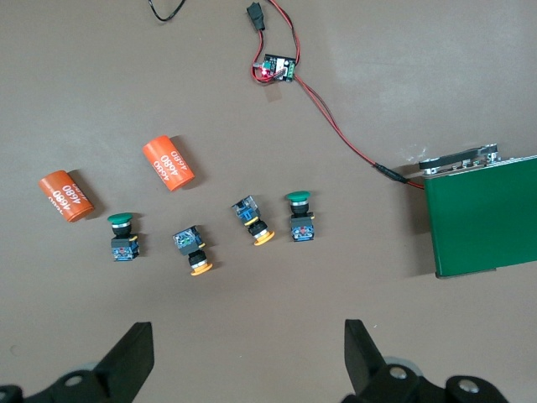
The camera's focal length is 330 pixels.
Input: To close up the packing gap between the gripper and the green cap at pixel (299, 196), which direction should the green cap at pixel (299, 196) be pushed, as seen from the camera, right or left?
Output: left
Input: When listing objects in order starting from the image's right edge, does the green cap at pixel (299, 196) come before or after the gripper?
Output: before
